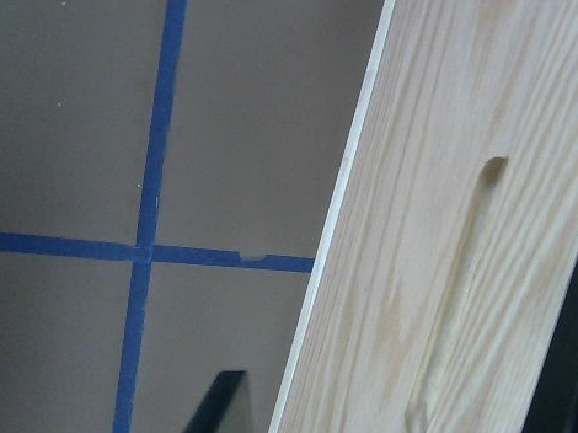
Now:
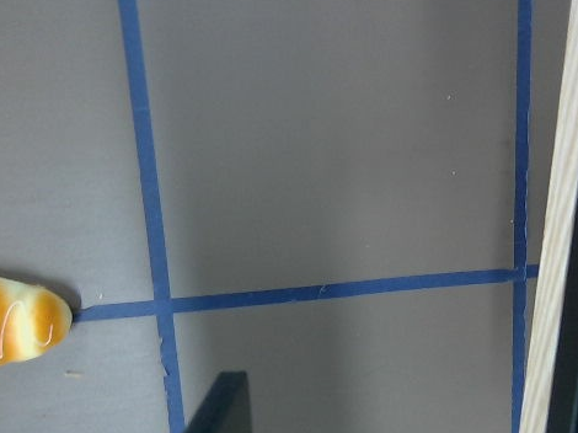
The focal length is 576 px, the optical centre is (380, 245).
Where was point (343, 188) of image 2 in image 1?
out of view
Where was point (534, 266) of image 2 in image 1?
[166, 247]
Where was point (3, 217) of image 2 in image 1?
out of view
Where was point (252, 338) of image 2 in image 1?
out of view
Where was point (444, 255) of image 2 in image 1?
[33, 210]
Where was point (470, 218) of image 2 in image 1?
[79, 169]
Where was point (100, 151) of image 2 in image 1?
out of view
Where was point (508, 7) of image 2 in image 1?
out of view
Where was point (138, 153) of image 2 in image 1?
out of view
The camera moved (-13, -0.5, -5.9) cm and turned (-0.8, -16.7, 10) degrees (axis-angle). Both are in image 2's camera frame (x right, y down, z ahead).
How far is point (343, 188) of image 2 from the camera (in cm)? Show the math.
Match in image 1: out of view, so can't triangulate
Estimated depth ≈ 36.9 cm
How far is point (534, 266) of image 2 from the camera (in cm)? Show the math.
Match in image 1: (166, 247)
Lens distortion: small
With the camera's turn undone = (166, 247) rotated by (0.8, 16.7, -10) degrees = (345, 260)
Shift in x = 345 - 534 = -189 px
Pixels from centre = 345 - 380 = -35 px
Depth = (focal length * move right - pixels from centre * move ahead) / shift = (576 * (-13) - (-35) * (-5.9)) / (-189) = (-7488 - 206.5) / (-189) = -7694.5 / (-189) = 40.7 cm
